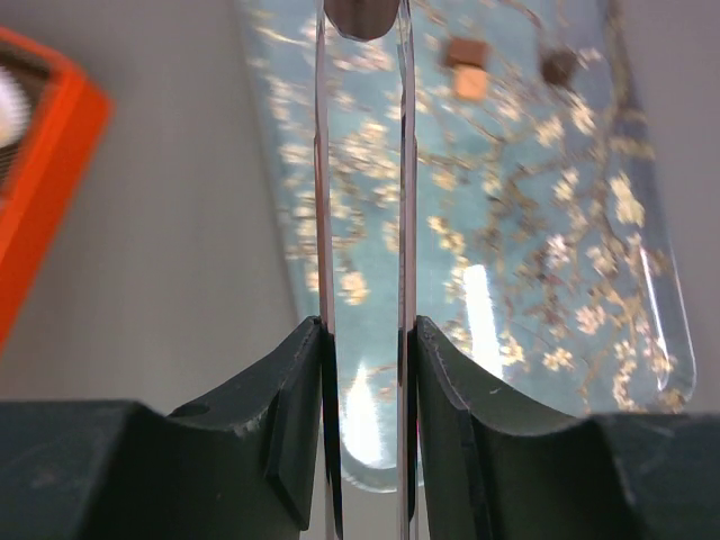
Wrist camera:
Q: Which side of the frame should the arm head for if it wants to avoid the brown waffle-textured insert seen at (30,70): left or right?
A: right
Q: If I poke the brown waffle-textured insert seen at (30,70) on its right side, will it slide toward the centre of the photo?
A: no
